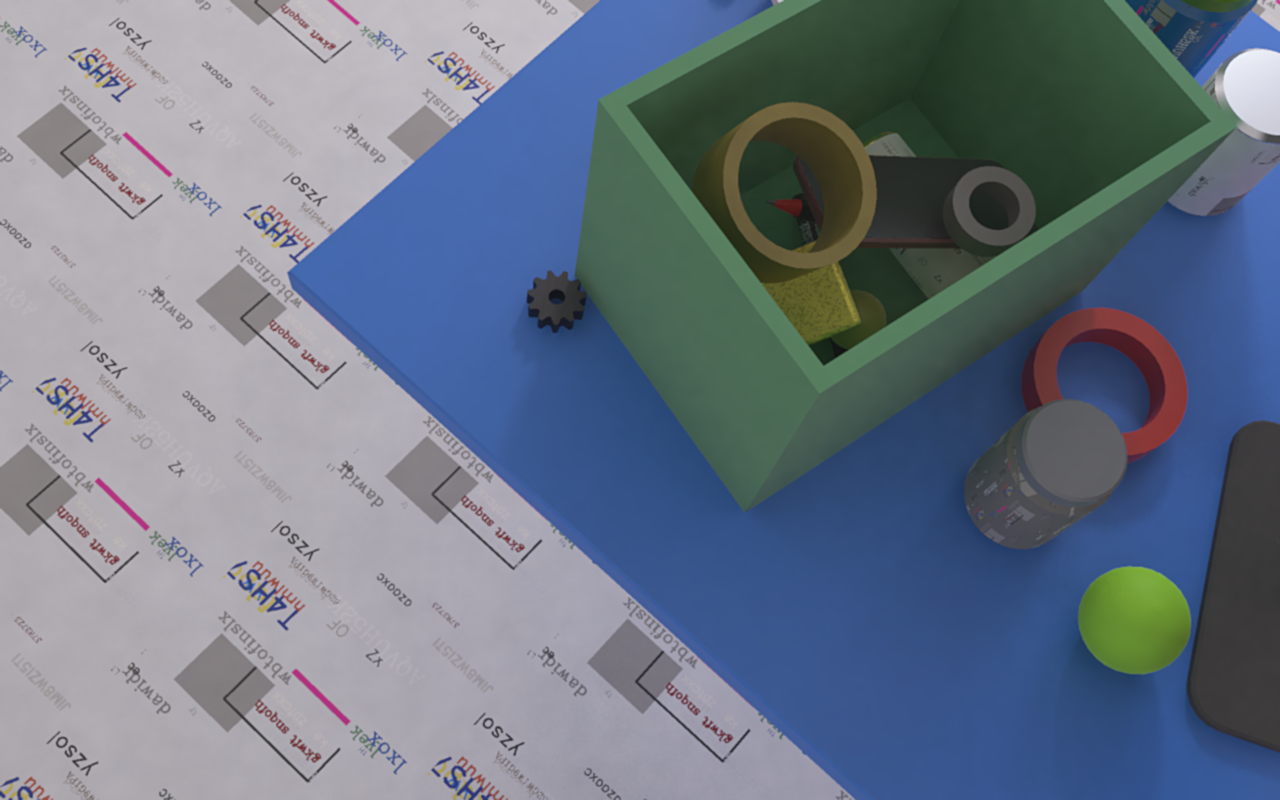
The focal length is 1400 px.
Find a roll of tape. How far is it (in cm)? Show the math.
Position in the image: (830, 169)
Edge pixels: (742, 122), (844, 256)
Size in the image = sqrt((844 - 742)^2 + (256 - 122)^2) = 168 px
Actual size: about 9.2 cm
Distance from the camera = focal length * actual size / size in the image = 1400 * 9.2 / 168 = 76.7 cm
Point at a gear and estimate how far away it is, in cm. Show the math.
Position in the image: (558, 291)
Edge pixels: (527, 298), (584, 304)
Size in the image = sqrt((584 - 527)^2 + (304 - 298)^2) = 57 px
Actual size: about 3.8 cm
Distance from the camera = focal length * actual size / size in the image = 1400 * 3.8 / 57 = 93.3 cm
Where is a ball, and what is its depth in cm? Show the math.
Position in the image: (1134, 620)
Edge pixels: (1078, 620), (1190, 620)
Size in the image = 1190 - 1078 = 112 px
Actual size: about 6.5 cm
Distance from the camera = focal length * actual size / size in the image = 1400 * 6.5 / 112 = 81.2 cm
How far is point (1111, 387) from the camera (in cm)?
97.1
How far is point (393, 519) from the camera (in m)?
1.533
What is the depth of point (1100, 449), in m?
0.836
